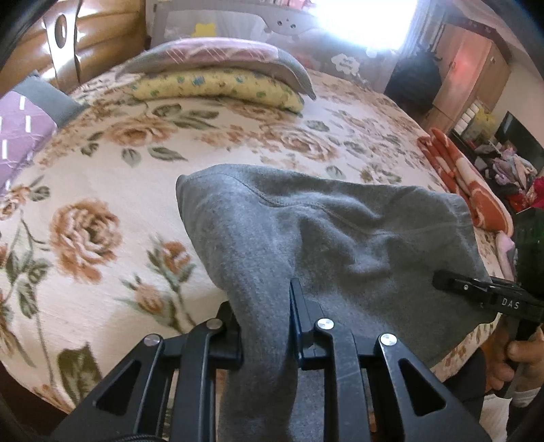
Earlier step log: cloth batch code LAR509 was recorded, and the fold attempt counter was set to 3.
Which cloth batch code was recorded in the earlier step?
The recorded cloth batch code was LAR509.
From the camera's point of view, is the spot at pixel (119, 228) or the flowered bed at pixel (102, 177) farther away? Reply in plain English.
The flowered bed at pixel (102, 177), I'd say.
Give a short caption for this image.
Grippers handling a grey cloth on a bed
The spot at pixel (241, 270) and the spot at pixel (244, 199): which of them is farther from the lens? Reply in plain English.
It would be the spot at pixel (244, 199).
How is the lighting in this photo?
The scene is well lit, with a very bright, overexposed patch at the top.
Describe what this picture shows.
Black grippers, one of them held by a hand at the right, are at a dark grey cloth spread over a bed with a floral sheet and pillows at the far end.
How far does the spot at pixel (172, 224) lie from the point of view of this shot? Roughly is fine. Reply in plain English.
Its depth is about 24 cm.
